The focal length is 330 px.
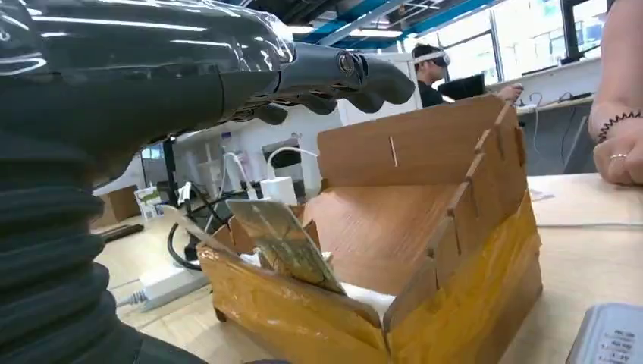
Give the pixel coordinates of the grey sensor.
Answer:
(610, 337)

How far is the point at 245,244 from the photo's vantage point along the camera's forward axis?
29.2 centimetres

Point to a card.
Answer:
[286,244]
